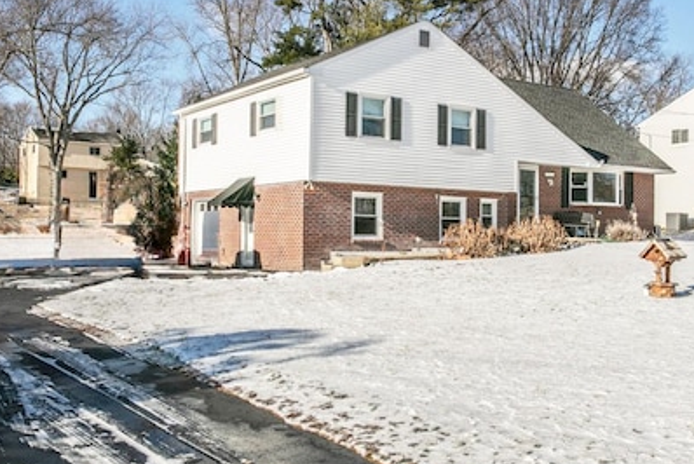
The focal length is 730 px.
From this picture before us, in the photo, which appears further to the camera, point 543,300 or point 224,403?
point 543,300

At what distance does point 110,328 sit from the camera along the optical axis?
438 inches

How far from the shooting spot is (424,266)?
16.6 m

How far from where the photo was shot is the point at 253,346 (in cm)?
951

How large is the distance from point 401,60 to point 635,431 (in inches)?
646

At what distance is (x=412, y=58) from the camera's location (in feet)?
68.4

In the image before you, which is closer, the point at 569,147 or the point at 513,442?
the point at 513,442

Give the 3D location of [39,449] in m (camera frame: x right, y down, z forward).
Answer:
(-2.27, 1.61, 5.69)

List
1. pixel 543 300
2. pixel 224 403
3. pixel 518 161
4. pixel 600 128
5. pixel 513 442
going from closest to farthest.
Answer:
pixel 513 442 < pixel 224 403 < pixel 543 300 < pixel 518 161 < pixel 600 128

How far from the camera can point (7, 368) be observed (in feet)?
27.8

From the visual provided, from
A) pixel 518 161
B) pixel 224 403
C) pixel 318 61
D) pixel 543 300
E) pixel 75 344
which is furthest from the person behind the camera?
pixel 518 161

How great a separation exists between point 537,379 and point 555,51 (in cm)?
3858

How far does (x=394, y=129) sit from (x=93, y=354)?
42.1ft

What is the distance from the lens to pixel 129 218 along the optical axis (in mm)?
44609

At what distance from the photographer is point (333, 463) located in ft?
17.6

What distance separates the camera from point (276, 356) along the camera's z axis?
29.1ft

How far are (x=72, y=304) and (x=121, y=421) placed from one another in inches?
314

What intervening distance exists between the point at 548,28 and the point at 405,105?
25389 mm

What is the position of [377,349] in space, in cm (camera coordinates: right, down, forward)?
(38, 145, 905)

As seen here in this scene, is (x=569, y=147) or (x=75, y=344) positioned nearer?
(x=75, y=344)

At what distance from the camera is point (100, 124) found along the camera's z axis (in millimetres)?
78798

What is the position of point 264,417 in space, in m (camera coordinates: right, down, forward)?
(-0.72, 1.64, 6.59)

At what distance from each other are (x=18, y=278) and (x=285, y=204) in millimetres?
7023
